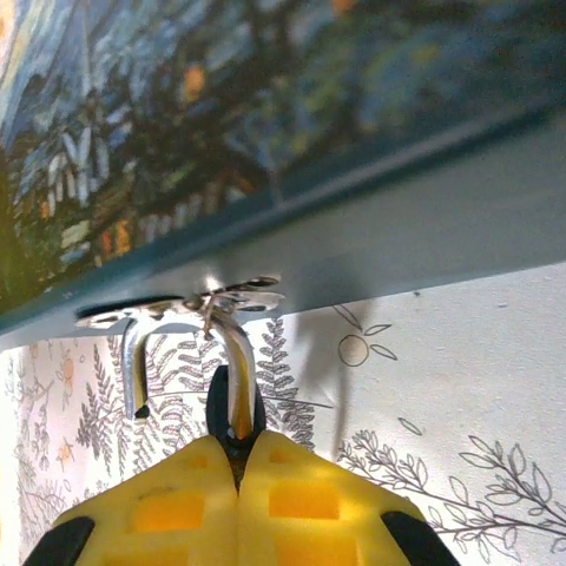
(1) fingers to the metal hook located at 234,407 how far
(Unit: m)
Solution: 0.011 m
